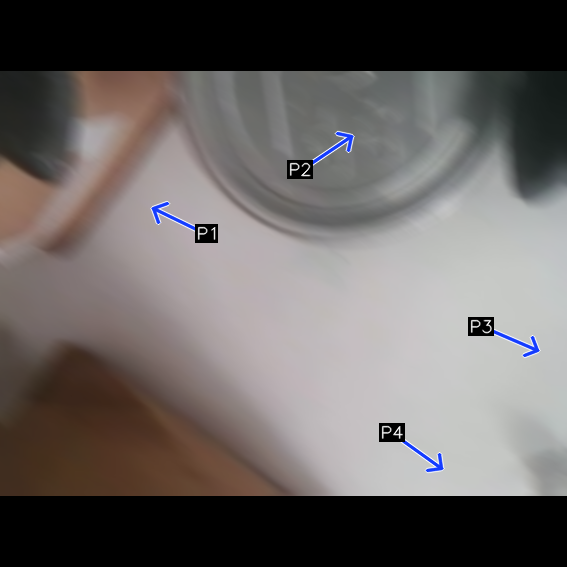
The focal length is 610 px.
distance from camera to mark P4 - 12.2 inches
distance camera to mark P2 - 5.2 inches
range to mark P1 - 10.8 inches
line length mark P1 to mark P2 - 6.3 inches
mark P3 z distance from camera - 11.0 inches
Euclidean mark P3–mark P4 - 3.1 inches
